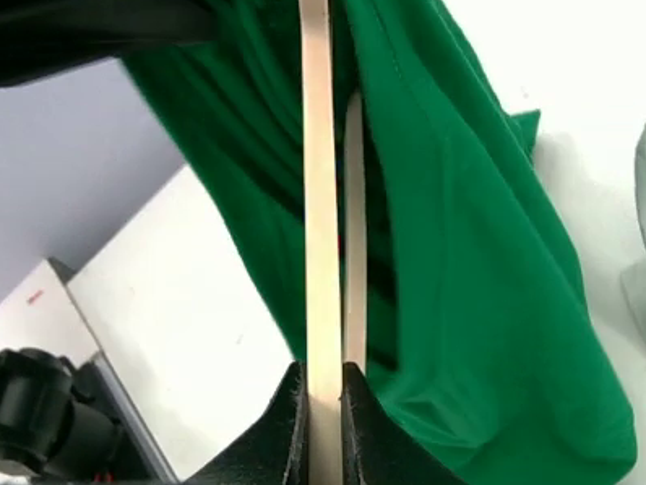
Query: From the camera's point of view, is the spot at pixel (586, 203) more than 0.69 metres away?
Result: no
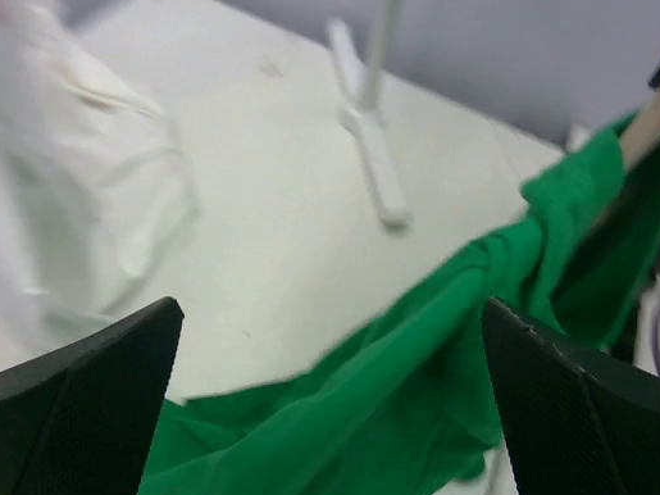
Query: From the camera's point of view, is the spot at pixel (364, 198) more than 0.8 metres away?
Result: no
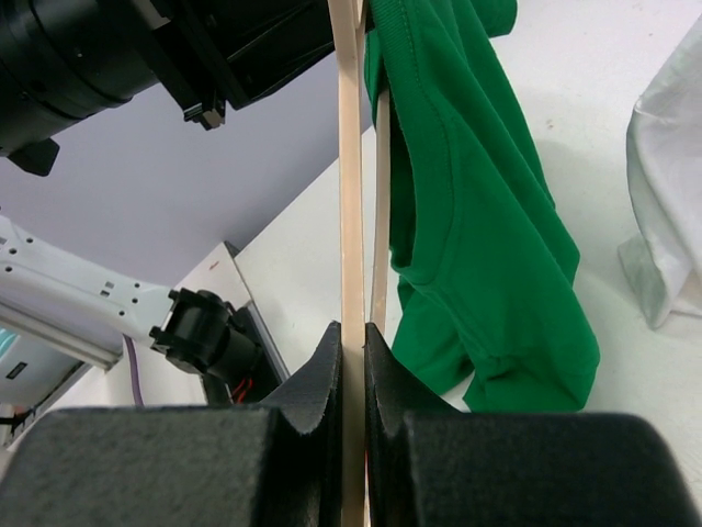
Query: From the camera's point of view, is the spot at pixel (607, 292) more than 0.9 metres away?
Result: no
